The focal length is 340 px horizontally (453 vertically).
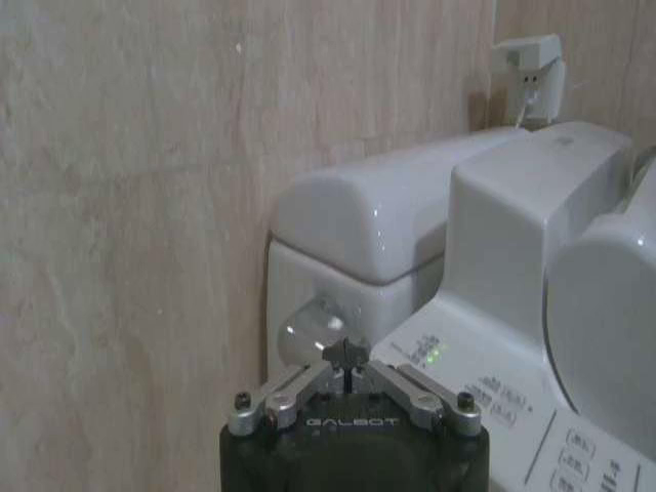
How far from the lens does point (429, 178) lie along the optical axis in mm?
313

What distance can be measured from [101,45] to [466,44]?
2.251 ft

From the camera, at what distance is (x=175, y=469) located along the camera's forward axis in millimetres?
341

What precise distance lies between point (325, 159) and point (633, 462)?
0.373 meters

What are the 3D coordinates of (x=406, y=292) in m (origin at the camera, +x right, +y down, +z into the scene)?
(0.062, 0.024, 0.281)

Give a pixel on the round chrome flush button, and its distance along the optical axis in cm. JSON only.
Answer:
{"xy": [308, 329], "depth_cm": 27.0}

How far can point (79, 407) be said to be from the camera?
277mm

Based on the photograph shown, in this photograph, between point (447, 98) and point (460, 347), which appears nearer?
point (460, 347)

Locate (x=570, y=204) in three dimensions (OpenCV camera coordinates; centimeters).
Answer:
(16.2, -2.6, 22.4)

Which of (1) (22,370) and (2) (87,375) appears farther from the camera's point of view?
(2) (87,375)

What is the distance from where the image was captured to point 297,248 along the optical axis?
333 mm

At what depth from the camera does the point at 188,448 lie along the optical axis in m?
0.349

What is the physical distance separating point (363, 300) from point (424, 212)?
8.4cm

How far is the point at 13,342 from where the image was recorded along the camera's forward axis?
0.244m

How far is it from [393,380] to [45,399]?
28.1cm

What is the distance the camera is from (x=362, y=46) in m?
0.475

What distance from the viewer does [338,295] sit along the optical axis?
0.954 ft

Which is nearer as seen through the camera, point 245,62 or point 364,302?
point 364,302
